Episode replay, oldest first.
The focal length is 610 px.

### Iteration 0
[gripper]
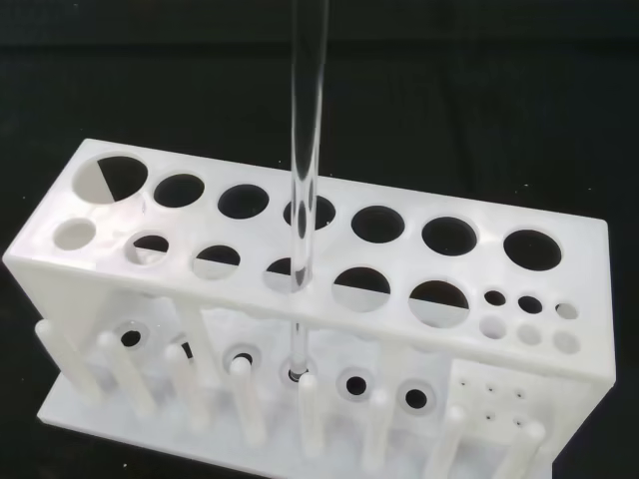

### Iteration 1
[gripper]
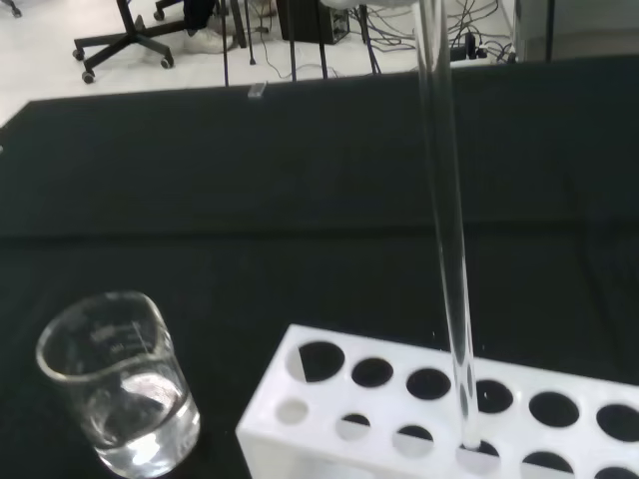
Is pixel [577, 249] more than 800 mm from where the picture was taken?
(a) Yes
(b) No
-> (b) No
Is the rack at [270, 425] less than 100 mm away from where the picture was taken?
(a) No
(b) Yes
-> (a) No
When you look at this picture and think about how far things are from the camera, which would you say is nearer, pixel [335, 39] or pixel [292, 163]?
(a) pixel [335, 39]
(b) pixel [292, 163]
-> (b) pixel [292, 163]
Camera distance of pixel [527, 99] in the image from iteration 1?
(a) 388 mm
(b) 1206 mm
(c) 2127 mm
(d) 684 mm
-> (d) 684 mm
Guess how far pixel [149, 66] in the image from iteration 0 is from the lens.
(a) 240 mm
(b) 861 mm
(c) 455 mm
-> (c) 455 mm
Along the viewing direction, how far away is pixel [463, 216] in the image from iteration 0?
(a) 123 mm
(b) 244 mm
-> (b) 244 mm
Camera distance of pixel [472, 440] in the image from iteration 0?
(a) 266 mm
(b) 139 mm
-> (a) 266 mm
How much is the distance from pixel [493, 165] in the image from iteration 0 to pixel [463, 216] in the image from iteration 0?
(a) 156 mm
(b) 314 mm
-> (a) 156 mm
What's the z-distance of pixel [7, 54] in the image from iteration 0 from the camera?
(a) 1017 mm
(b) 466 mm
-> (b) 466 mm
